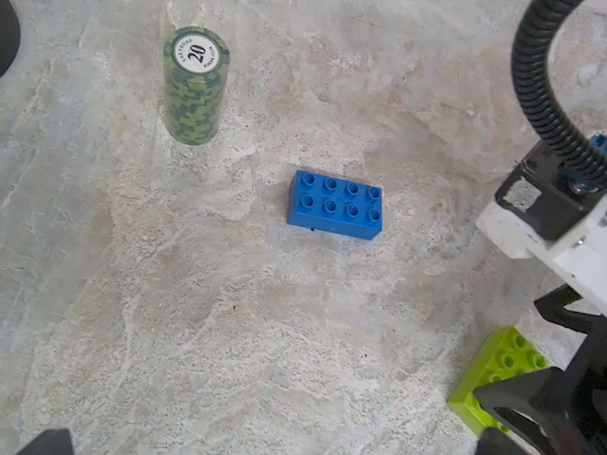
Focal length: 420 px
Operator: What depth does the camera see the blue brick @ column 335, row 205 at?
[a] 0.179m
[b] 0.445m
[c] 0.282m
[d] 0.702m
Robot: c
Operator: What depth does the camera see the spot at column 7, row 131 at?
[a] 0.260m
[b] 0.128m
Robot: a
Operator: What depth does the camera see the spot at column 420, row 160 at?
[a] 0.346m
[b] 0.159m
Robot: a
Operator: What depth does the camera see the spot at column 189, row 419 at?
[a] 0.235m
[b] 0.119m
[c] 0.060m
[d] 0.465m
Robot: a
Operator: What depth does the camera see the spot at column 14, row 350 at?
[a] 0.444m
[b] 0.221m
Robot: b
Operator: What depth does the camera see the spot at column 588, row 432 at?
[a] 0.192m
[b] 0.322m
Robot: a
